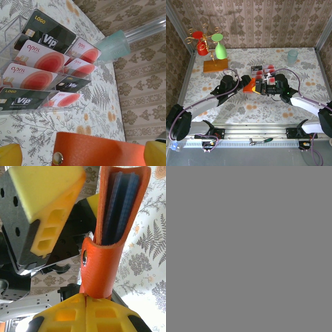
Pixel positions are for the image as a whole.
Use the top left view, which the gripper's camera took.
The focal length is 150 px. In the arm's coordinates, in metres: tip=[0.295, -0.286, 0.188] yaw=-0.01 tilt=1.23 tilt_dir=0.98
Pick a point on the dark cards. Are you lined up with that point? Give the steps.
Dark cards: pixel (47, 36)
Going straight down, the gripper lands at: (83, 150)
Gap right in the picture ≈ 0.018 m (measured in the arm's xy plane; from this camera angle, the point appears left of the landing spot)
Gap up in the picture ≈ 0.153 m
Picture right, in the arm's axes = (cos(yaw), sin(yaw)) = (cos(-0.01), sin(-0.01)) = (1.000, -0.010)
Picture up, in the arm's axes = (-sin(yaw), cos(yaw)) = (0.010, 1.000)
Move = gap right * picture right + gap up * picture up = 0.018 * (1.000, -0.010) + 0.153 * (0.010, 1.000) = (0.020, 0.153) m
Target = tip + move = (0.295, -0.286) + (0.020, 0.153) = (0.315, -0.133) m
Distance to move = sqrt(0.020^2 + 0.153^2) = 0.154 m
Lined up (within 0.02 m)? 0.154 >= 0.02, so no
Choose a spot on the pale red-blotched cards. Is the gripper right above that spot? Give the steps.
Pale red-blotched cards: pixel (40, 59)
Going straight down, the gripper lands at: (83, 150)
Gap right in the picture ≈ 0.030 m (measured in the arm's xy plane; from this camera angle, the point appears left of the landing spot)
Gap up in the picture ≈ 0.131 m
Picture right, in the arm's axes = (cos(yaw), sin(yaw)) = (cos(-0.01), sin(-0.01)) = (1.000, -0.010)
Picture up, in the arm's axes = (-sin(yaw), cos(yaw)) = (0.010, 1.000)
Move = gap right * picture right + gap up * picture up = 0.030 * (1.000, -0.010) + 0.131 * (0.010, 1.000) = (0.031, 0.131) m
Target = tip + move = (0.295, -0.286) + (0.031, 0.131) = (0.326, -0.155) m
Distance to move = sqrt(0.031^2 + 0.131^2) = 0.135 m
Lined up (within 0.02 m)? 0.135 >= 0.02, so no
